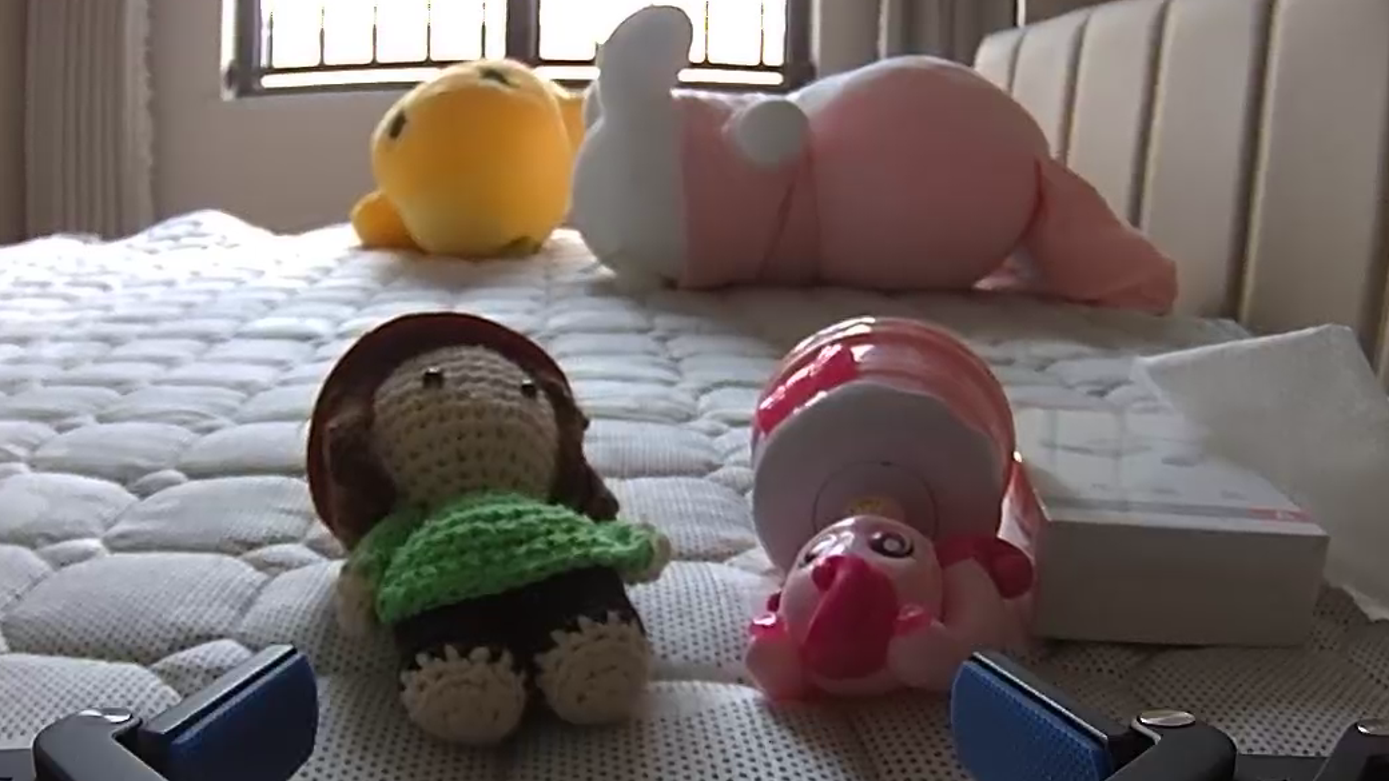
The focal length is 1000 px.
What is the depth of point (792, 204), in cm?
77.1
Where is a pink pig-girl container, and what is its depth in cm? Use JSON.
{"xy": [878, 415], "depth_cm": 23.9}
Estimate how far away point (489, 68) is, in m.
0.99
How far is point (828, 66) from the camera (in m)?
2.15
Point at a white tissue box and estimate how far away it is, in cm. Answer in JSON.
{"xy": [1151, 542], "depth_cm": 22.3}
